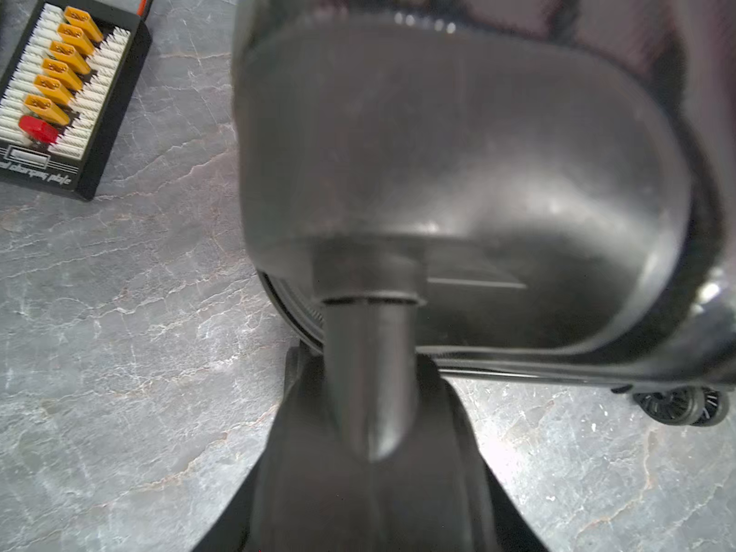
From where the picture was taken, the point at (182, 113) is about 250 mm away.
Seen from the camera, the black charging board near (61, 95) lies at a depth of 214 mm.
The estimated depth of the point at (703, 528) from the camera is 312 mm.
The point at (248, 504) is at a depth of 64 mm.
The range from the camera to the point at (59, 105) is 220 mm.
